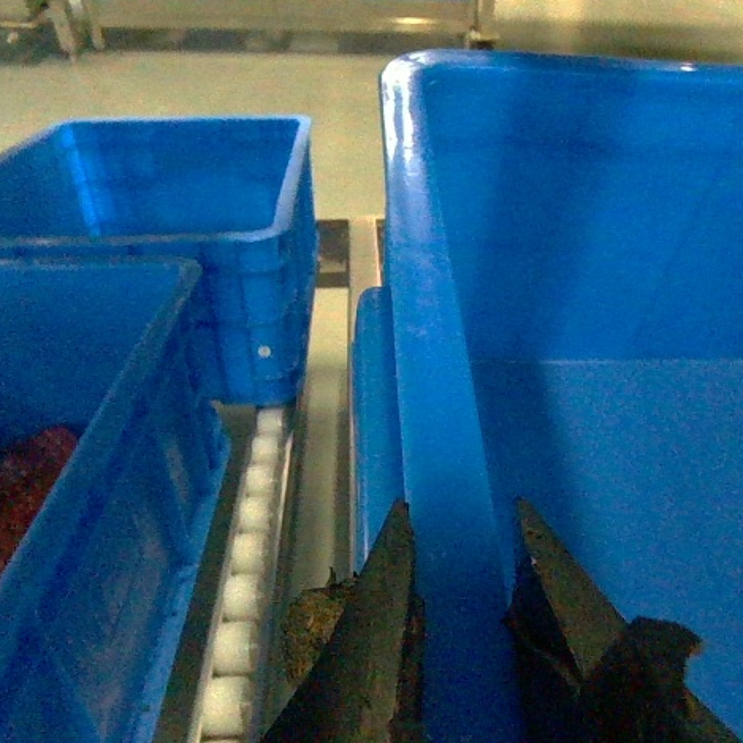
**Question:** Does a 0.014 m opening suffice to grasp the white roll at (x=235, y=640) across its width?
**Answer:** no

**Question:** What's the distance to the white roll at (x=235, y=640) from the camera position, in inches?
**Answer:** 15.2 in

